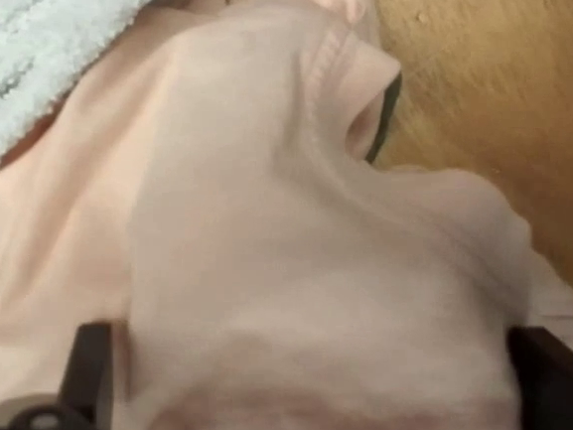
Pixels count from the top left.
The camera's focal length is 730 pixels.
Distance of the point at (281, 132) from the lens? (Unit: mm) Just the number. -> 161
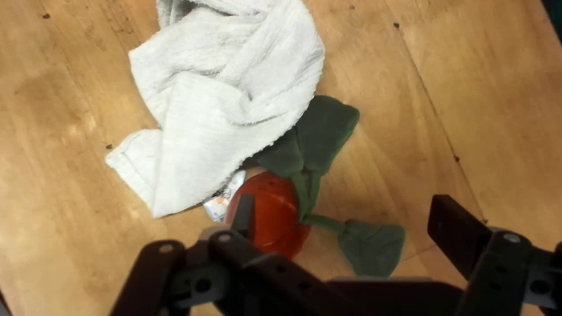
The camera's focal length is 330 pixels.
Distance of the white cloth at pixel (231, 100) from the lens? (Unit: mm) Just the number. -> 271
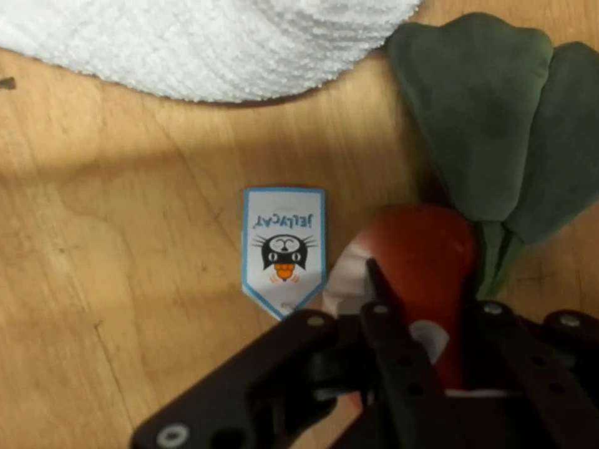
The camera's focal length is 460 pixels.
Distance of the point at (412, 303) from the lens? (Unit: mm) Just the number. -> 130
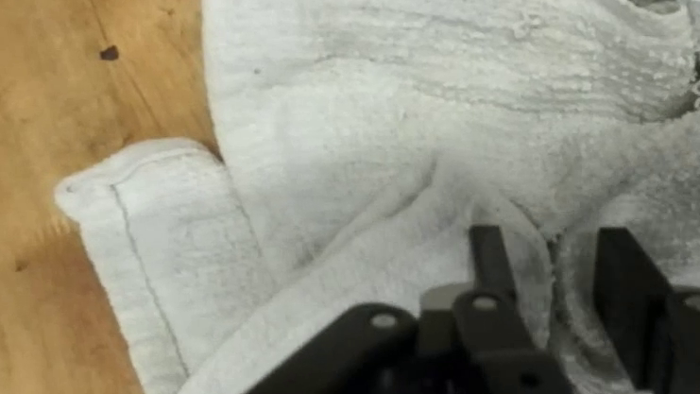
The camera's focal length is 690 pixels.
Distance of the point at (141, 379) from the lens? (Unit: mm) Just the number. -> 230
